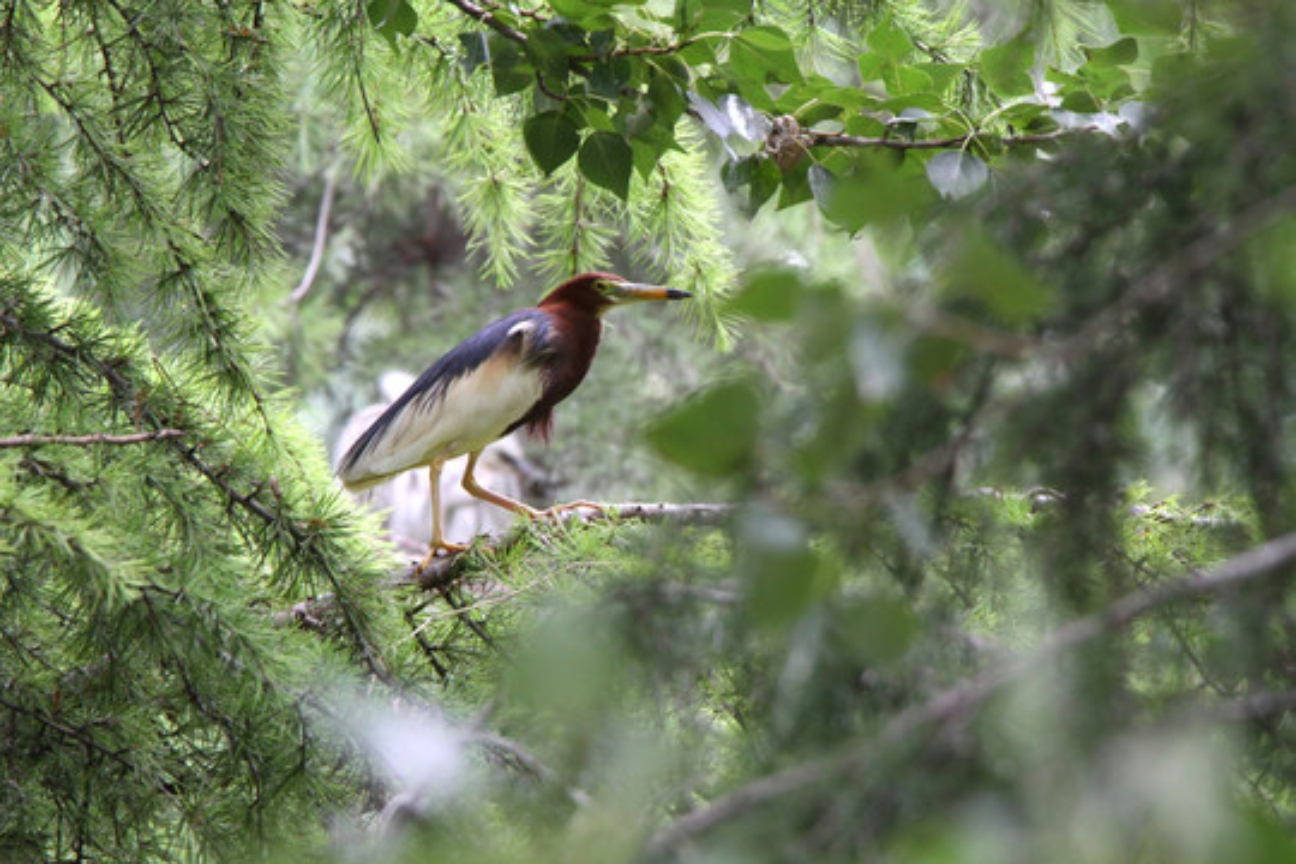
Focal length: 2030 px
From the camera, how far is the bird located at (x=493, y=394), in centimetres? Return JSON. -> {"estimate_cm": 179.6}
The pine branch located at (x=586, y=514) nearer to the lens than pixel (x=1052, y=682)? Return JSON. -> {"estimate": false}
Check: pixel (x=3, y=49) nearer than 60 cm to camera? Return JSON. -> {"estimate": false}
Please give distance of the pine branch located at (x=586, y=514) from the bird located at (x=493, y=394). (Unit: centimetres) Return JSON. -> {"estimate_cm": 26.3}
